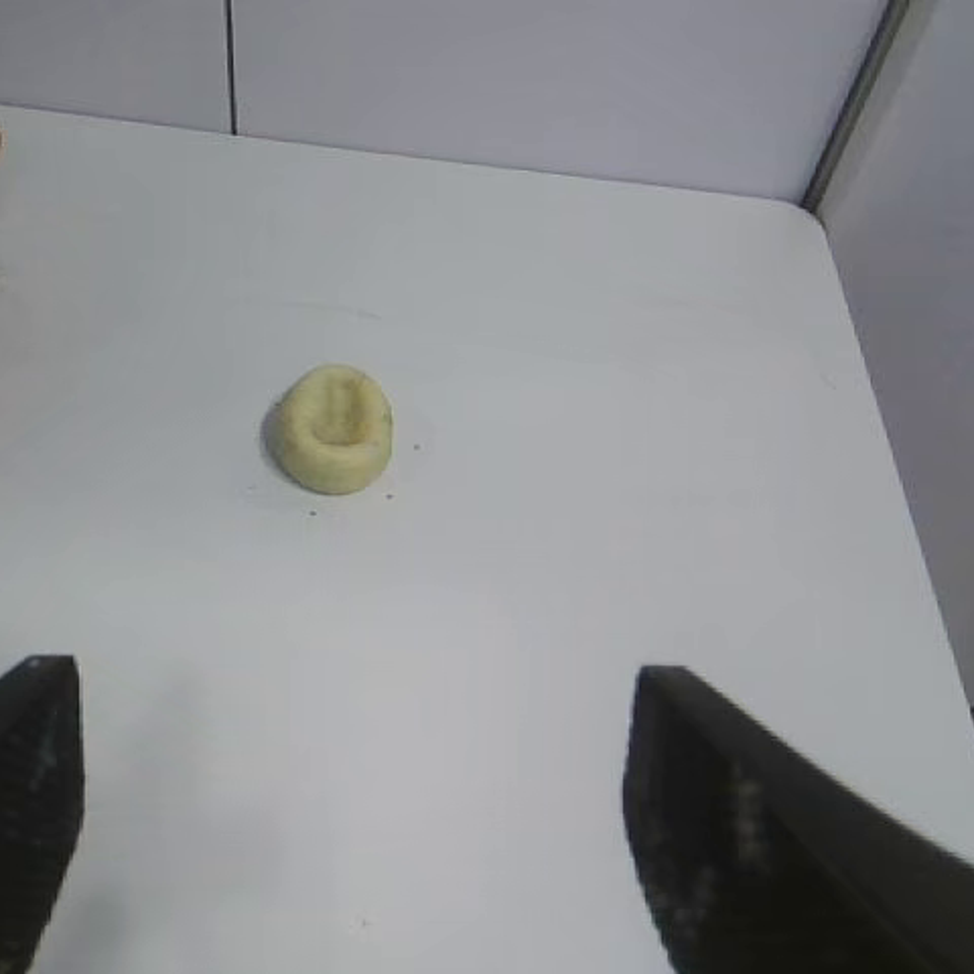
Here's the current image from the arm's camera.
Prompt: Compared to 0.035 m, is the egg yolk pastry wider?
A. No B. Yes
Response: B

Prompt: Give me the range from the camera to the egg yolk pastry.
A. 0.990 m B. 0.476 m
Response: B

